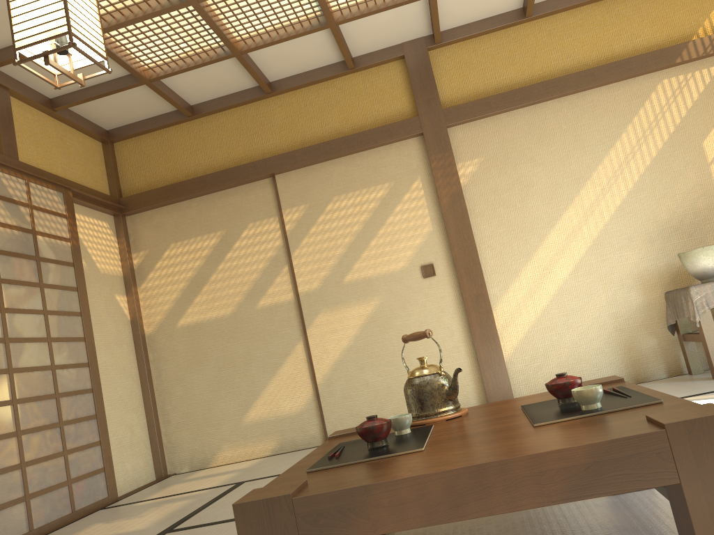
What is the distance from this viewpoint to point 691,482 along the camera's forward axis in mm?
1138

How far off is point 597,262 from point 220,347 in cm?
304

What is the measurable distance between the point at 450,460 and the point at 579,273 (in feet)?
12.0

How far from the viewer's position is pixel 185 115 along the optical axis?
5.29 meters

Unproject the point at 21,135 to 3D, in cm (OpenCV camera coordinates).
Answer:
(-236, -93, 436)

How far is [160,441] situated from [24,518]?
163 cm

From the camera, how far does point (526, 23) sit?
4906 mm

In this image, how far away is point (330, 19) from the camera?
4.26 metres

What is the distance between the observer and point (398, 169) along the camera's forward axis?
16.3 ft

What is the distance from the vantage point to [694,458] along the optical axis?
3.74 ft

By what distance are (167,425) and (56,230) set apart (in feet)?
6.07

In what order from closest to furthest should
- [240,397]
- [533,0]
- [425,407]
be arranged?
[425,407] < [533,0] < [240,397]

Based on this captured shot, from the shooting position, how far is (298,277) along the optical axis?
5.03m

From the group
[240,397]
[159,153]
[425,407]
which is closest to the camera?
[425,407]

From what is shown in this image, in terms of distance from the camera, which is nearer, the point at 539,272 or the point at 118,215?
the point at 539,272

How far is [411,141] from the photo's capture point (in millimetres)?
4980

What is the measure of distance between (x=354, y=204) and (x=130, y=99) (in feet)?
6.52

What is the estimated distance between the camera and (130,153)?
5.43 meters

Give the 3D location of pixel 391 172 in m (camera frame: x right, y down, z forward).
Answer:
(0.28, -0.77, 4.98)

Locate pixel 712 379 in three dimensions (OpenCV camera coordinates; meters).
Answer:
(2.22, 0.70, 3.86)

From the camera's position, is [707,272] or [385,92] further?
[385,92]

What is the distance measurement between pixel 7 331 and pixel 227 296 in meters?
1.81
